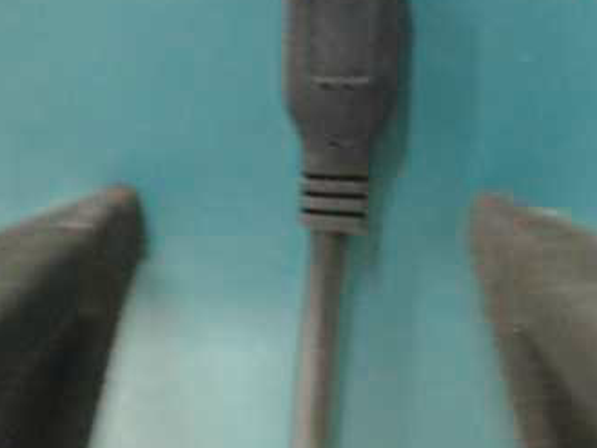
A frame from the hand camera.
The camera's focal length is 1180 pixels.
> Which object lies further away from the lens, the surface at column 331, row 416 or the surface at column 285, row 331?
surface at column 331, row 416
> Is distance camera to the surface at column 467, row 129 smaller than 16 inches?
yes
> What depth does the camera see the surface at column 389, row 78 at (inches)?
6.0
